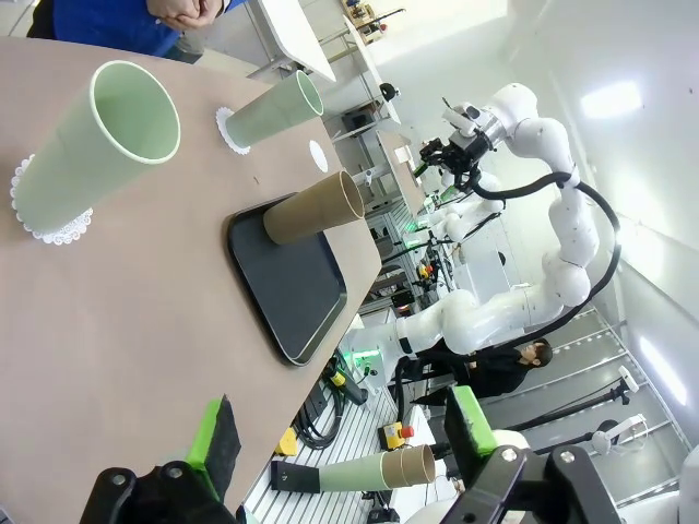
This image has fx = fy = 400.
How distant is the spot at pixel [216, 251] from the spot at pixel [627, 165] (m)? 3.75
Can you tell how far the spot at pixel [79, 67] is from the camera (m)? 0.35
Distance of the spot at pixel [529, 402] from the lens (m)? 3.85
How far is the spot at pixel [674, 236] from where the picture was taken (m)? 2.51
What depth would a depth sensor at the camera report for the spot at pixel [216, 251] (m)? 0.52
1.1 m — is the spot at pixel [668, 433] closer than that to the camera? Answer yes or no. no
